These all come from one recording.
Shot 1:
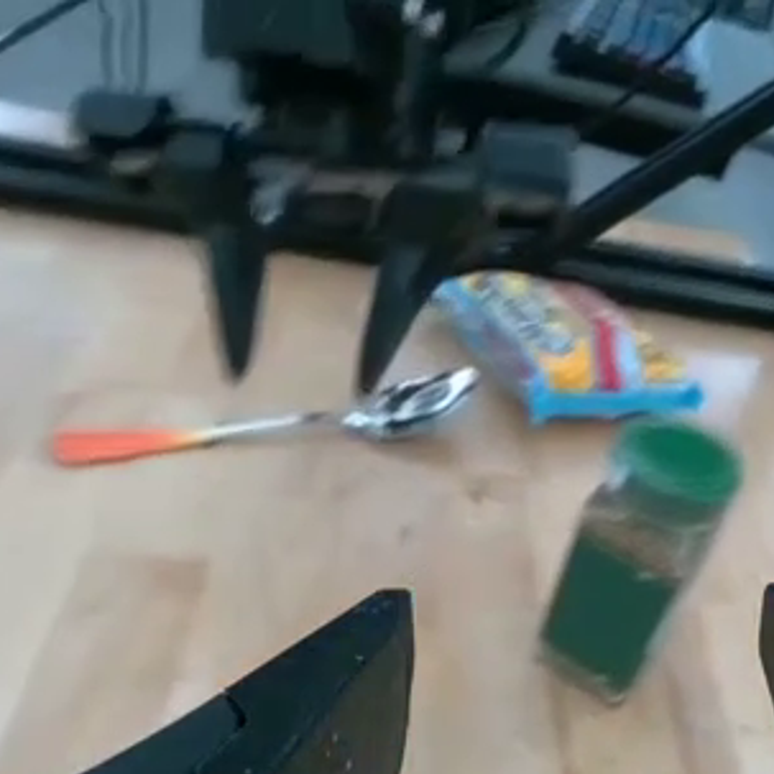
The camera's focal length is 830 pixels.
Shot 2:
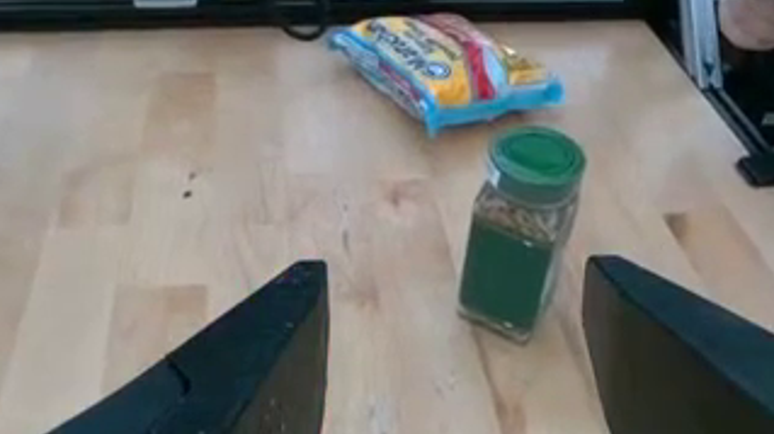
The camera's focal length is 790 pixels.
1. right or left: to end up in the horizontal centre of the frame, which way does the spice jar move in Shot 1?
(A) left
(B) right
(A) left
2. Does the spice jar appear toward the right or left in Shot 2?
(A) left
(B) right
(B) right
